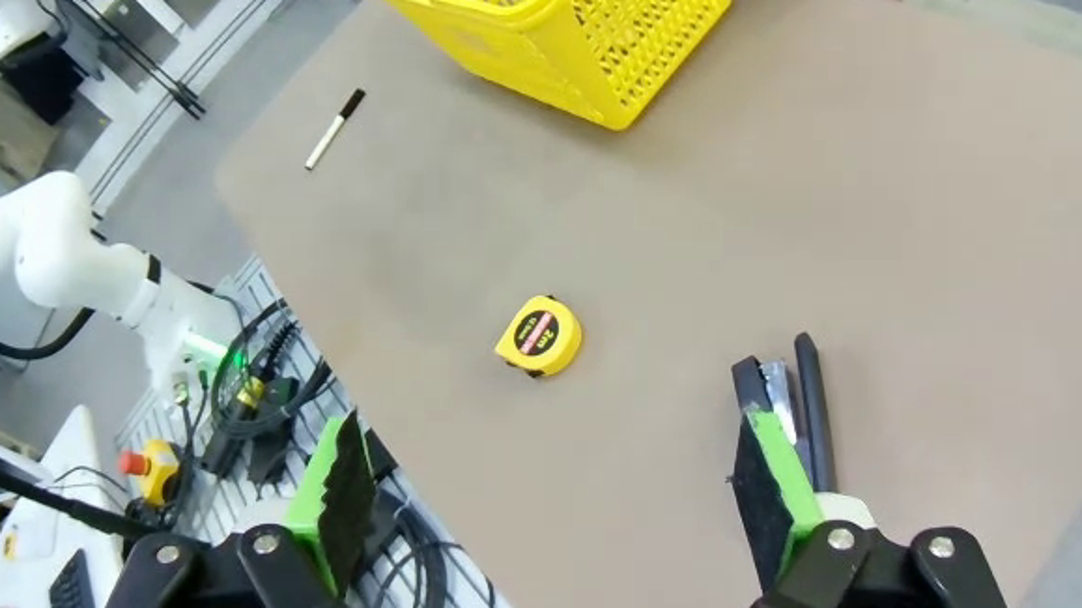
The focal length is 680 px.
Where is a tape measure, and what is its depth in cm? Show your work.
Location: (539, 337)
Endpoints: (523, 369), (566, 305)
Span in pixels = √((566 - 523)² + (369 - 305)²) = 77 px
True span ≈ 5.9 cm
Depth = focal length · true span / span in pixels = 680 · 5.9 / 77 = 52.1 cm
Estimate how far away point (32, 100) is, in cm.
342.5
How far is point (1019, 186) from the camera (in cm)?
40.0
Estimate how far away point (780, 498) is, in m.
0.104
